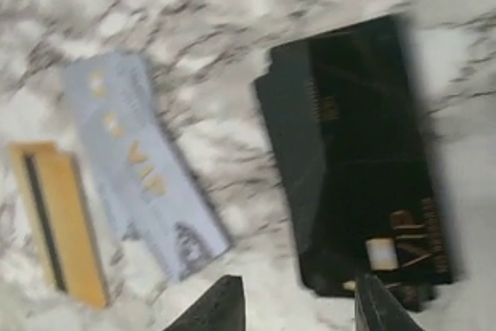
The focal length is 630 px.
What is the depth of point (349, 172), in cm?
21.0
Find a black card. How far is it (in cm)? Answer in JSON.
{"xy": [342, 118], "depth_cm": 20.4}
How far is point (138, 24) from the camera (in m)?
0.254
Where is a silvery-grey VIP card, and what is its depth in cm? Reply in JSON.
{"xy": [153, 201], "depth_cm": 28.2}
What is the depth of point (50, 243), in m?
0.357
